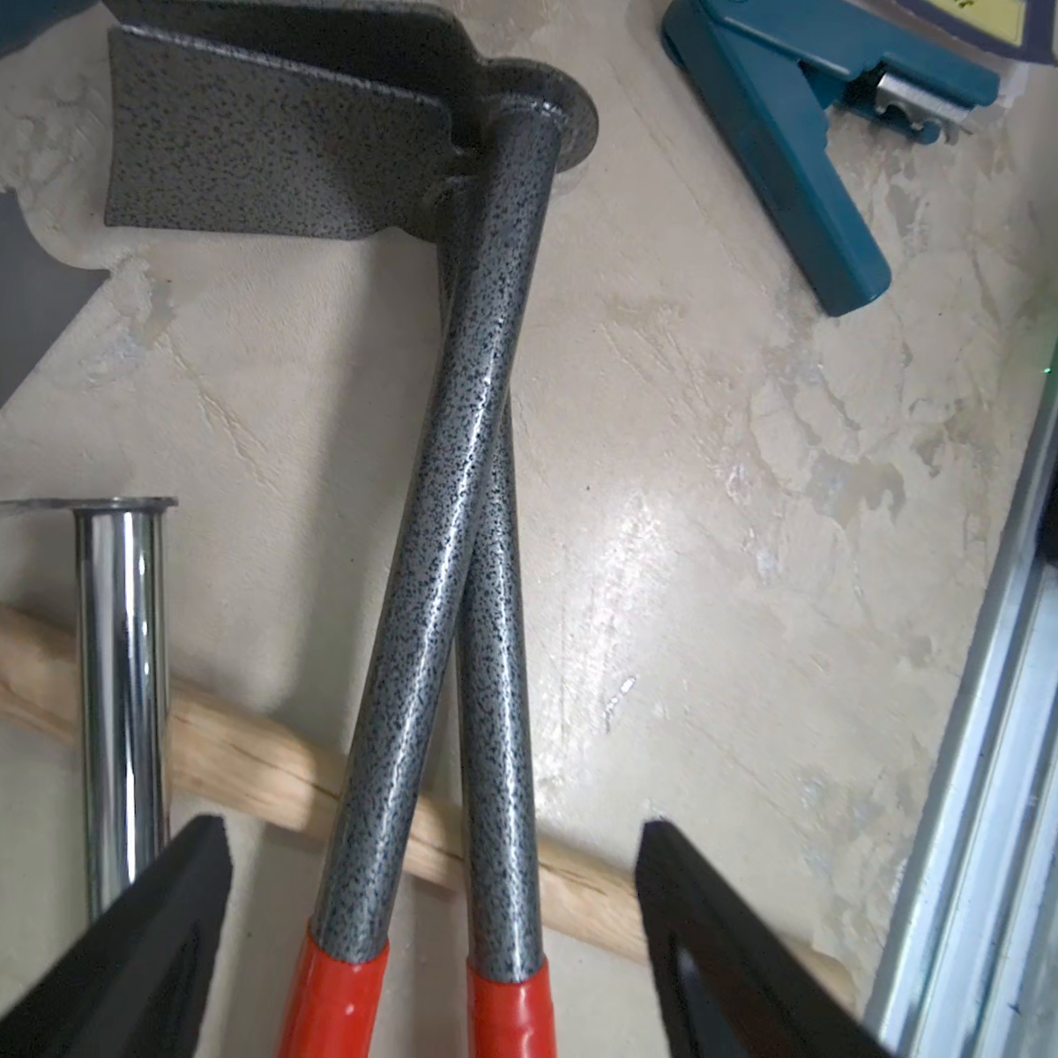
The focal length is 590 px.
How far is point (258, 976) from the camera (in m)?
0.19
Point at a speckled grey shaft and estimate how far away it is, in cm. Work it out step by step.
Location: (517, 170)
Opposite edges: (343, 961), (529, 101)
Size in the image = sqrt((529 - 343)^2 + (961 - 101)^2) = 880 px
Physical size: about 22.9 cm
Depth = focal length * physical size / size in the image = 590 * 22.9 / 880 = 15.4 cm
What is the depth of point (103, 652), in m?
0.15
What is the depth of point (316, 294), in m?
0.21
